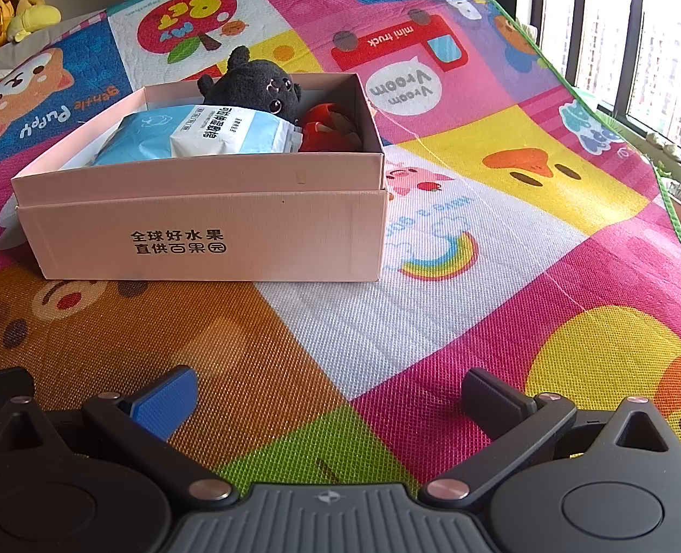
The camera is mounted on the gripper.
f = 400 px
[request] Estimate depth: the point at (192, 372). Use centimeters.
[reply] The point at (192, 372) sits about 13.6 centimeters away.
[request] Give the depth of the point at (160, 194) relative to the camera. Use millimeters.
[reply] I'd say 169 millimeters.
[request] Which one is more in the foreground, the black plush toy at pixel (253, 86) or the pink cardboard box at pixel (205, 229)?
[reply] Looks like the pink cardboard box.
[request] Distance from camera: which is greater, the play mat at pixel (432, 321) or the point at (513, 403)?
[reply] The play mat at pixel (432, 321) is further away.
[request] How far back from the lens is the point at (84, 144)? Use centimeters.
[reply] Roughly 22.4 centimeters.
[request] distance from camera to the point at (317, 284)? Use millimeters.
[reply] The depth is 202 millimeters.
